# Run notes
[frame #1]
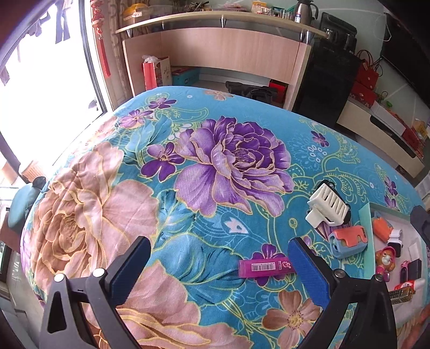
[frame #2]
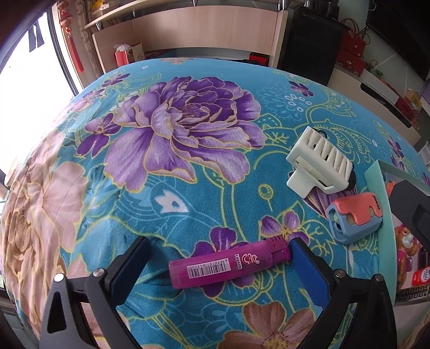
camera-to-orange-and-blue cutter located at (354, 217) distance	105 millimetres
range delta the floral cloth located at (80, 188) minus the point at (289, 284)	30 millimetres
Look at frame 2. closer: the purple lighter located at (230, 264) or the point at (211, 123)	the purple lighter located at (230, 264)
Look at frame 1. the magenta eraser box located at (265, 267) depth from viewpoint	154 millimetres
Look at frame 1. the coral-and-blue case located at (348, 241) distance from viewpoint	165 millimetres
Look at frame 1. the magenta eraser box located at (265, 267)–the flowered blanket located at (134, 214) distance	165 millimetres
